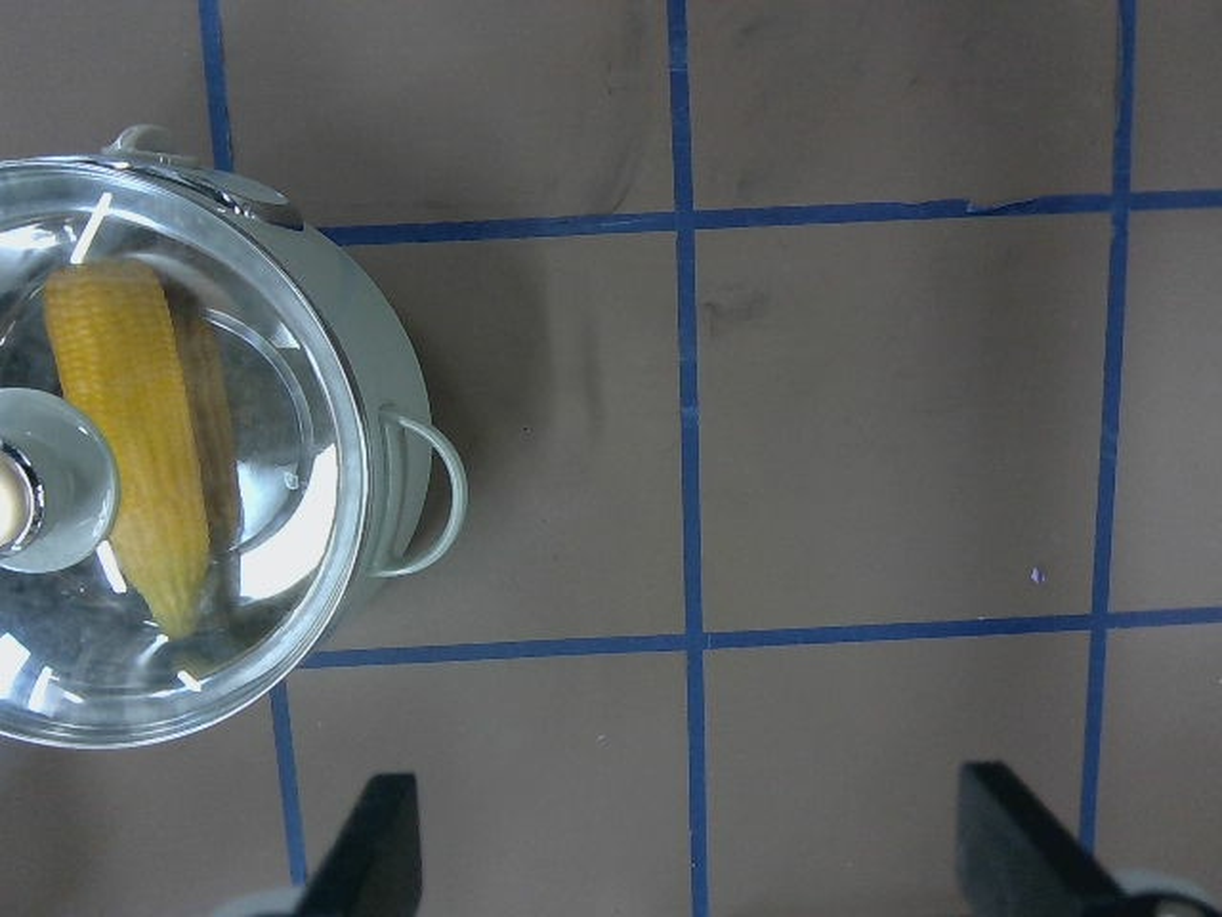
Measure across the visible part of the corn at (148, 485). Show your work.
Physical size ~ 17.8 cm
Endpoints: (93, 263), (186, 635)
Size in pixels = sqrt((186 - 93)**2 + (635 - 263)**2) = 383 px
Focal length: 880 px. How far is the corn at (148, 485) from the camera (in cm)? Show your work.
Distance = focal length * physical size / size in pixels = 880 * 17.8 / 383 = 40.9 cm
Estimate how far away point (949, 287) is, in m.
0.482
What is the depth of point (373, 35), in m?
0.454
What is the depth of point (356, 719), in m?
0.518
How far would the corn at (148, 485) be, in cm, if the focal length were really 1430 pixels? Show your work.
Distance = focal length * physical size / size in pixels = 1430 * 17.8 / 383 = 66.5 cm
